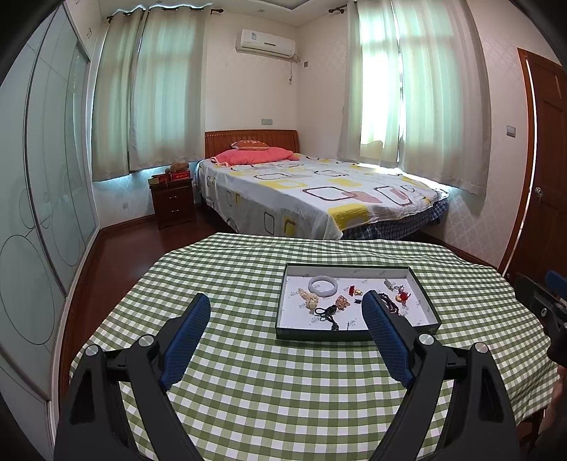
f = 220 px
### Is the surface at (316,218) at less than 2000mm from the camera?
Yep

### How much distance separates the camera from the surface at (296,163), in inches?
86.2

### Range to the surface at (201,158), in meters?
2.256

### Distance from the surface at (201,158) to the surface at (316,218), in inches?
77.7

